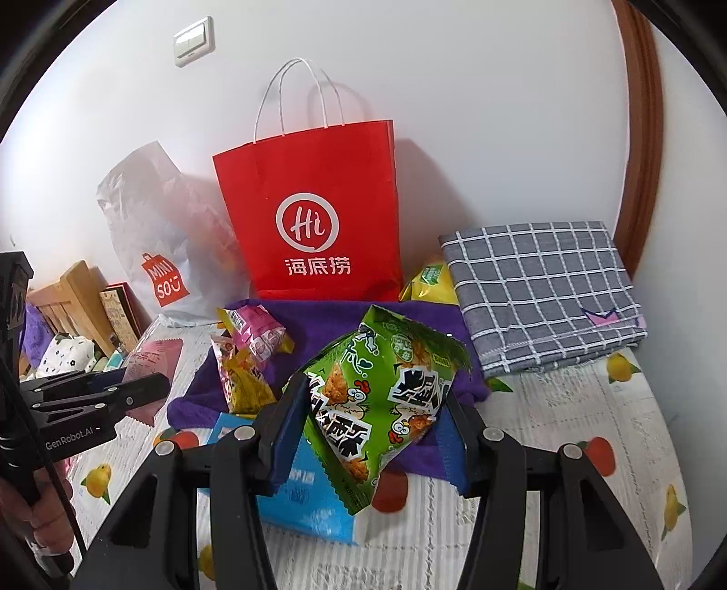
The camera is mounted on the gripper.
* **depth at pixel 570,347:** 289 mm
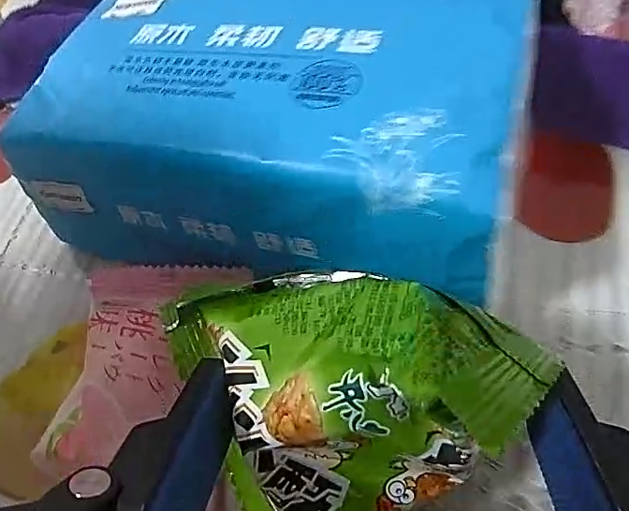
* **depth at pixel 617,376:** 139 mm
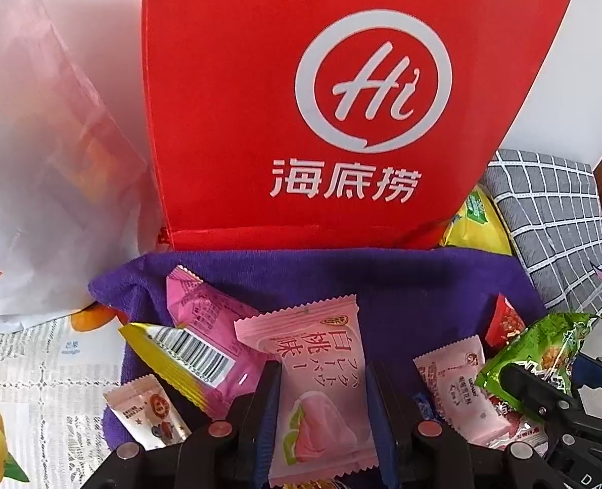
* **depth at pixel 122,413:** 113 mm
